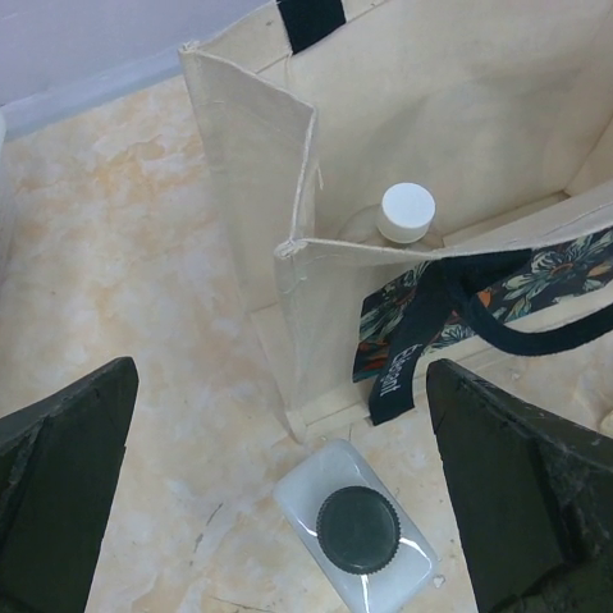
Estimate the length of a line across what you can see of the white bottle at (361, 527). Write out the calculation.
Real span ≈ 4.3 cm
Edge pixels: (316, 561), (395, 502)
Span in pixels = √((395 − 316)² + (561 − 502)²) = 99 px
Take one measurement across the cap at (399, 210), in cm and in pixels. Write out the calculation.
Real span ≈ 3.0 cm
Edge pixels: (380, 203), (430, 223)
Span in pixels = √((430 − 380)² + (223 − 203)²) = 54 px
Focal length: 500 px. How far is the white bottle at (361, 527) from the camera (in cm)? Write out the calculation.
Depth = focal length × real span ÷ span in pixels = 500 × 4.3 ÷ 99 = 21.7 cm
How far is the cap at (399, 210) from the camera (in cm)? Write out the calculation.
Depth = focal length × real span ÷ span in pixels = 500 × 3.0 ÷ 54 = 27.8 cm
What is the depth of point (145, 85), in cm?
53.9
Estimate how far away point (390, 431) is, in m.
0.40
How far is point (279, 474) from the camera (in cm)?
38.8
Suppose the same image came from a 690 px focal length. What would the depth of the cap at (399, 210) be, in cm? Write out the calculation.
Depth = focal length × real span ÷ span in pixels = 690 × 3.0 ÷ 54 = 38.3 cm
